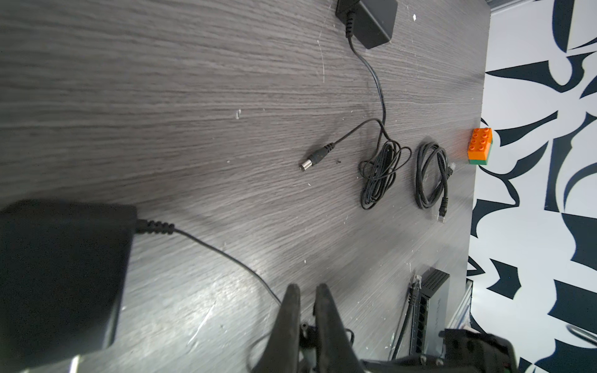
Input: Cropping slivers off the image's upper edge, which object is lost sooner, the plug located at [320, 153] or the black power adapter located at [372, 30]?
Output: The black power adapter.
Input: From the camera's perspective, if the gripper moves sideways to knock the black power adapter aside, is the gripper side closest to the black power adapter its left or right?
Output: Right.
